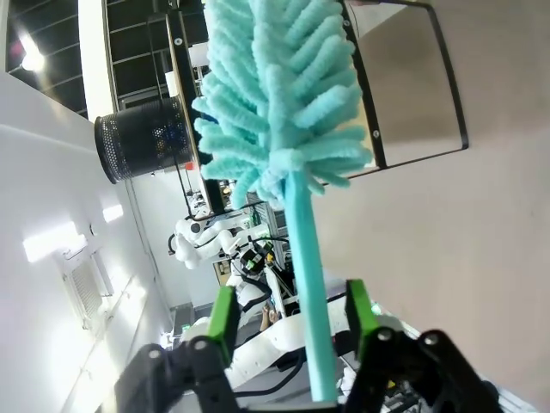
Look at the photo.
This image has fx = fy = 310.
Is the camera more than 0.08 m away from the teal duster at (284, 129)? Yes.
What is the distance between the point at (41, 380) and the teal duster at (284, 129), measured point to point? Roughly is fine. ~2.4 m.
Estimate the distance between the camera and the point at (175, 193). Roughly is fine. ~6.1 m.
